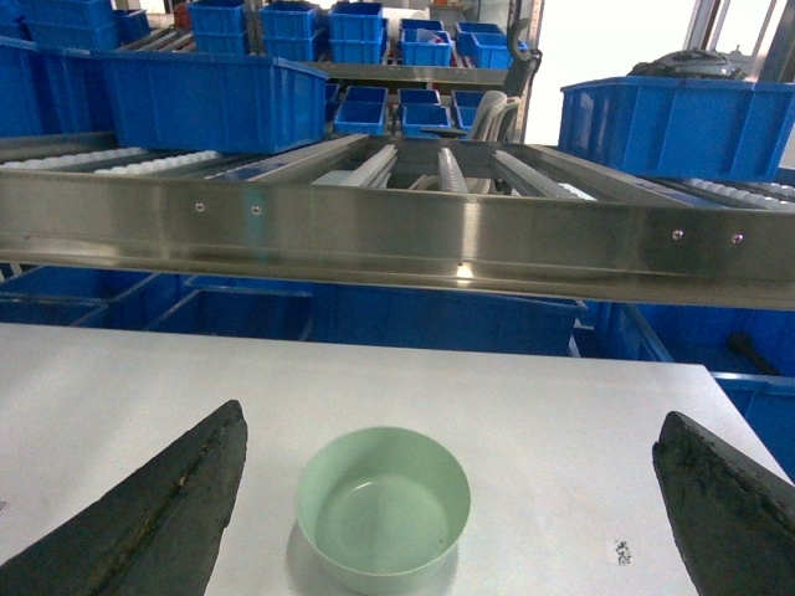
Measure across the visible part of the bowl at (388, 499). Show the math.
Real size ≈ 11.8 cm
Endpoints: (322, 557), (446, 449)
Size in pixels = √((446 - 322)² + (557 - 449)²) = 164 px
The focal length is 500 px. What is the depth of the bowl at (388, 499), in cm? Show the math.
Distance from the camera = focal length · real size / size in pixels = 500 · 11.8 / 164 = 36.0 cm
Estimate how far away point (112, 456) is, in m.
0.414
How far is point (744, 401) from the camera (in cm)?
82.3
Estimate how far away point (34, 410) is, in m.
0.459
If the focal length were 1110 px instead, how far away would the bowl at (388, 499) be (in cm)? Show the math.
Distance from the camera = focal length · real size / size in pixels = 1110 · 11.8 / 164 = 79.9 cm
